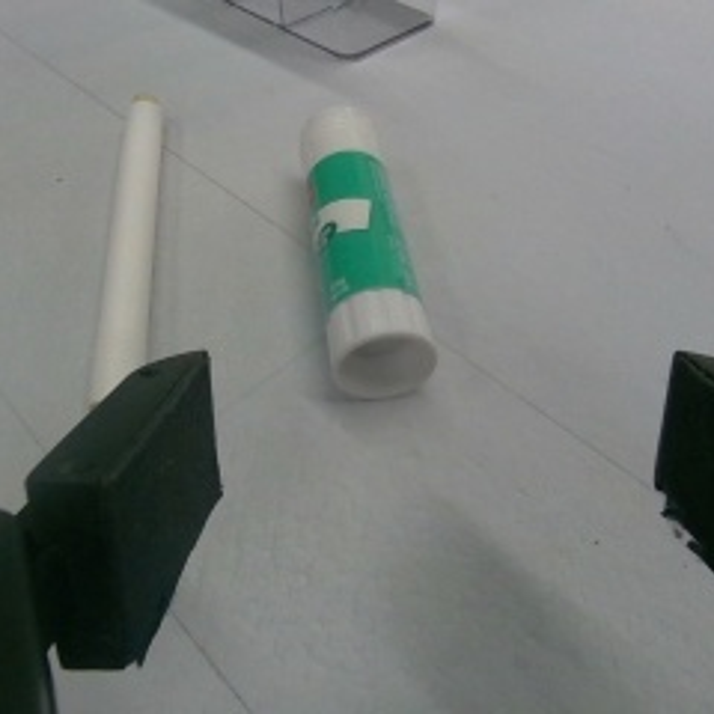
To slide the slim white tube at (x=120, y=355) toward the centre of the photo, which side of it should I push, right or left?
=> Left
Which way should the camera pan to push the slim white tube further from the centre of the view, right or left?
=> Right
